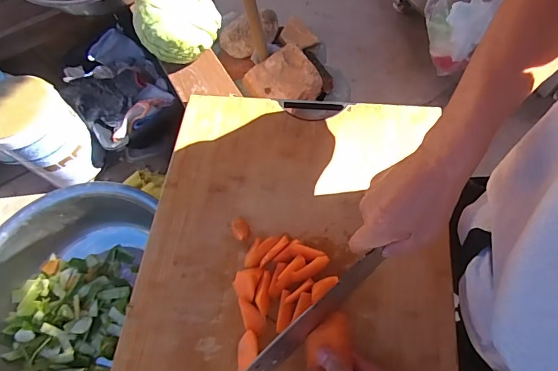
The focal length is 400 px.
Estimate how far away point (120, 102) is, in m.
0.72
